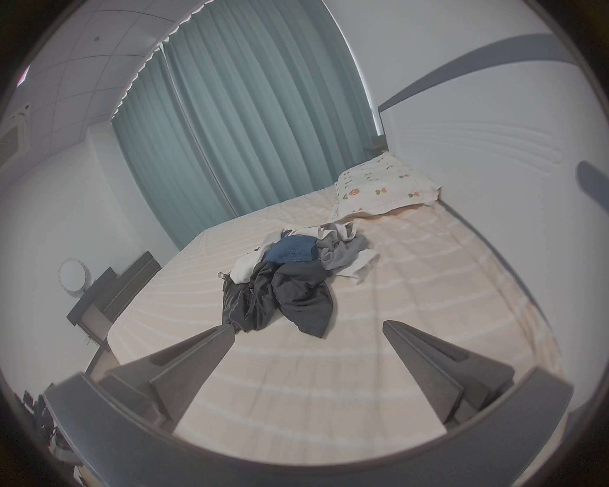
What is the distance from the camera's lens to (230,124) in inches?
51.23

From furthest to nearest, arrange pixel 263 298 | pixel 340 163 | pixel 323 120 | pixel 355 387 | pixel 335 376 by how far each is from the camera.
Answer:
pixel 340 163
pixel 323 120
pixel 263 298
pixel 335 376
pixel 355 387

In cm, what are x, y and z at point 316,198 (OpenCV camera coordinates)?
(7.9, -29.7, 106.3)

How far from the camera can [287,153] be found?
1.418 m

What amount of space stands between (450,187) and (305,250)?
499mm

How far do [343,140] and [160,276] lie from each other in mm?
1952

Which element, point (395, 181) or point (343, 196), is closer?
point (395, 181)

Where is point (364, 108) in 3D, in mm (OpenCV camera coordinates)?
(516, -1147, 1098)

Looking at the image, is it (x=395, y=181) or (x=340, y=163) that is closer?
(x=395, y=181)

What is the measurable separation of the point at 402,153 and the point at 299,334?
94.4 cm

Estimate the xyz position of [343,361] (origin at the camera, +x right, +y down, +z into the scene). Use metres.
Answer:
(0.072, 0.213, 0.255)

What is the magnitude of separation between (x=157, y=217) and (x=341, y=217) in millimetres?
3060

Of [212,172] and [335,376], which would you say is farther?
[212,172]

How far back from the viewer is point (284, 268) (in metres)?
0.429

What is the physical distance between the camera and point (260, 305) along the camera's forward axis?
40.5 centimetres

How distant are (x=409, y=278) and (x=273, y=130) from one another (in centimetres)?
156.0

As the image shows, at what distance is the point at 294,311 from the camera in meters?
0.376

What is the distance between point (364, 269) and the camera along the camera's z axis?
404mm

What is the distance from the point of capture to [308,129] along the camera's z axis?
126.4 cm

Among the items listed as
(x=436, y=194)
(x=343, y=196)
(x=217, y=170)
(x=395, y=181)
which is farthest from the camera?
(x=217, y=170)

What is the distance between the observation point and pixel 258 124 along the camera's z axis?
1.283m

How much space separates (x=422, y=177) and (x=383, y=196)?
0.655 ft

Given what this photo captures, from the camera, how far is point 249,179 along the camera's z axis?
1625 mm
